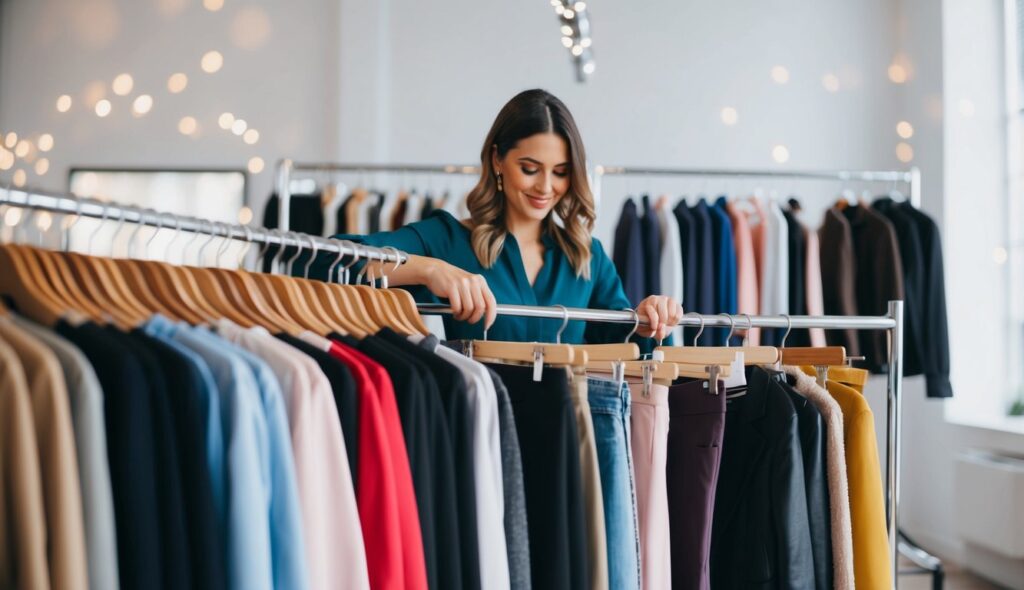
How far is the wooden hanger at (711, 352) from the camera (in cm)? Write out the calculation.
Opposite edges: (660, 348), (779, 354)
Actual size ~ 21.5 cm
Size in the image = sqrt((779 - 660)**2 + (354 - 348)**2) = 119 px
Focal length ~ 850 px
Depth = focal length * actual size / size in the image = 850 * 21.5 / 119 = 153.6 cm
